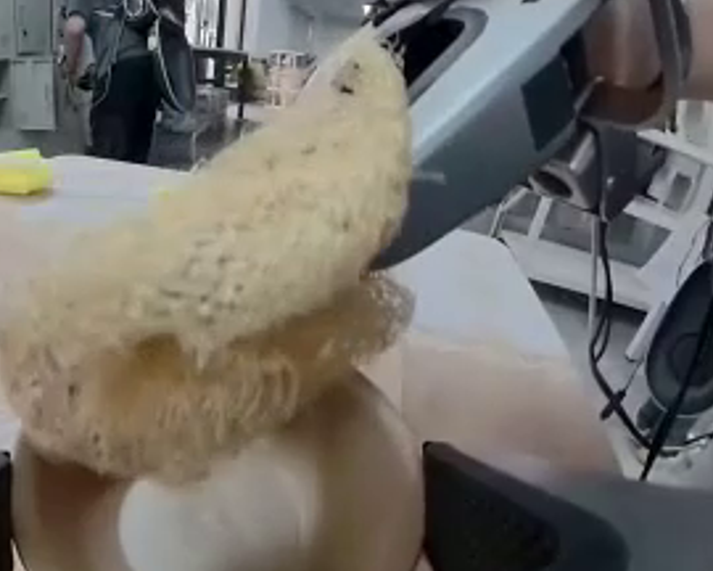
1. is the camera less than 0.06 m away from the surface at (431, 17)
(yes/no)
No
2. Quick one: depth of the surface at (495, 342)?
About 28.2 cm
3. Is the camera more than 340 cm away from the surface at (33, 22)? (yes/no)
No
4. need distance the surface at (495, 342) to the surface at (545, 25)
About 22.1 cm
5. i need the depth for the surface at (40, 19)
About 149.6 cm
